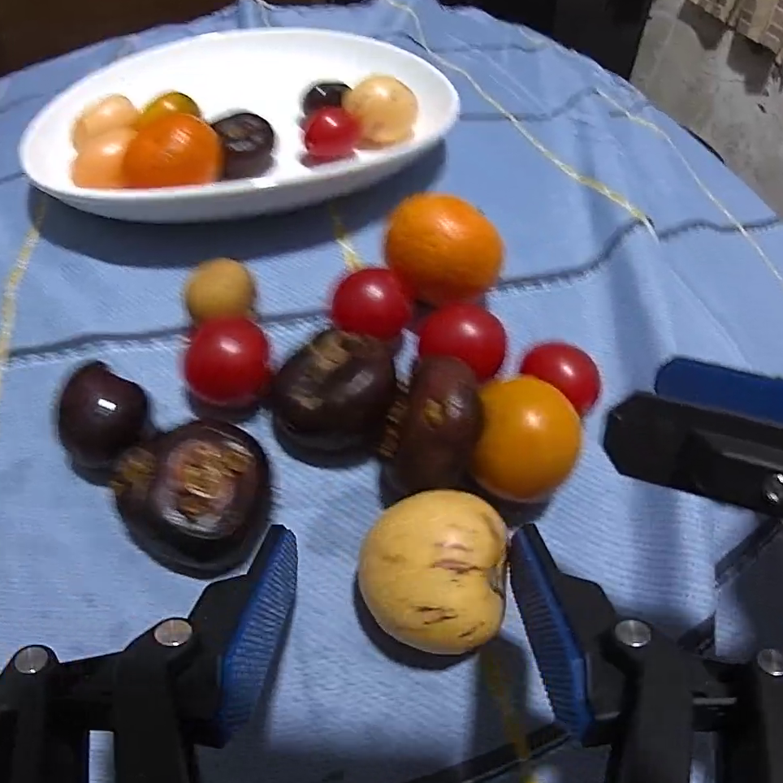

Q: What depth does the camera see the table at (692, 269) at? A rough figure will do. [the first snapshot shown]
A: The depth is 24 cm.
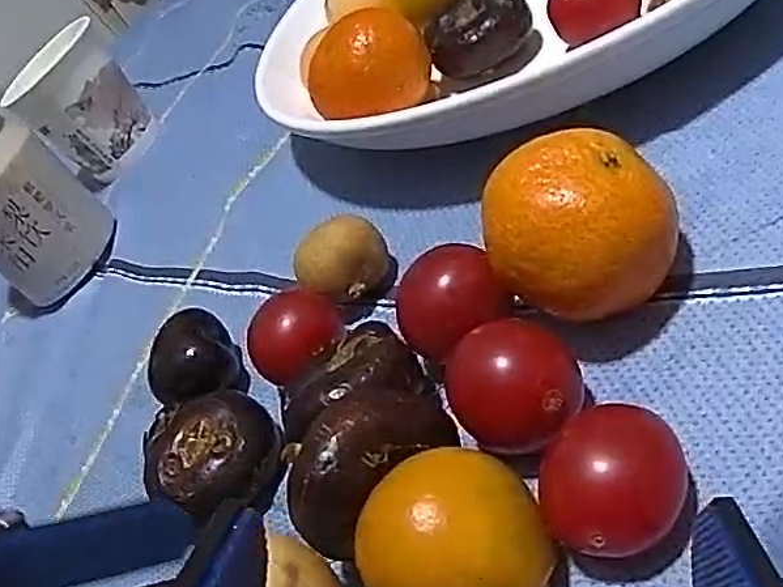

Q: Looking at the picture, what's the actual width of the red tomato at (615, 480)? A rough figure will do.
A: Maybe 3 cm.
